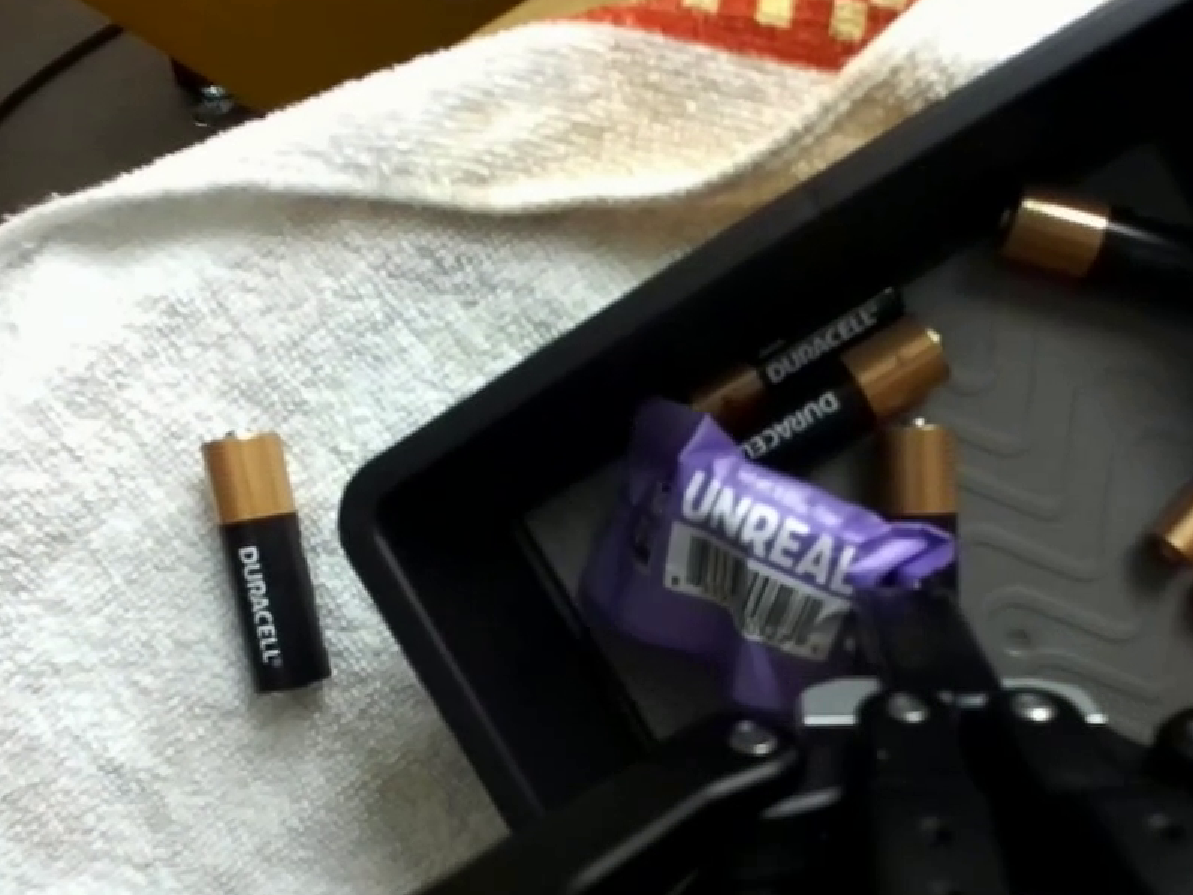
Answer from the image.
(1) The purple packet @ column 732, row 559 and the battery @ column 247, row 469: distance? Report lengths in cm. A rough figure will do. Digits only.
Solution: 9
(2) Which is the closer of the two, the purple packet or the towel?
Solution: purple packet
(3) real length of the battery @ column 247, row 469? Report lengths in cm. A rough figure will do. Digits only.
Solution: 5
